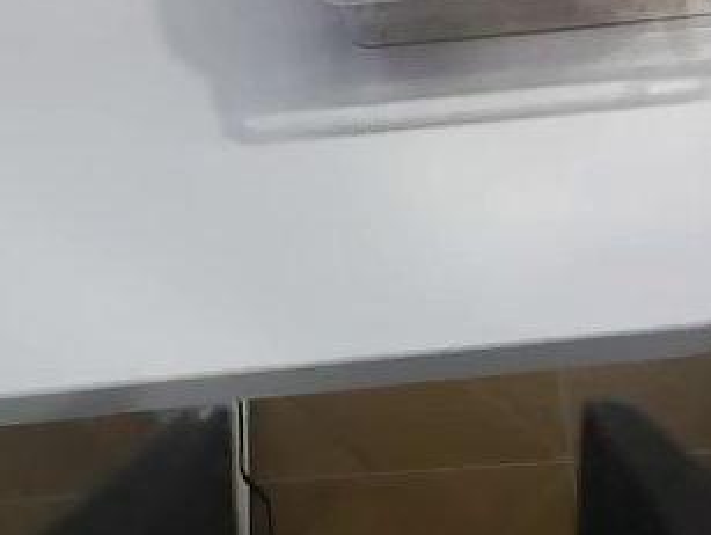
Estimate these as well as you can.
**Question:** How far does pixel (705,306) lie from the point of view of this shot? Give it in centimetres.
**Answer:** Approx. 28.5 cm.

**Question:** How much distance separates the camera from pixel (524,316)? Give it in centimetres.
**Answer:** Approx. 28.8 cm.

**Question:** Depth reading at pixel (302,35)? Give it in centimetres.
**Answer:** Approx. 34.2 cm.

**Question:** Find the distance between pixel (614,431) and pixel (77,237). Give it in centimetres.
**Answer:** Approx. 22.9 cm.

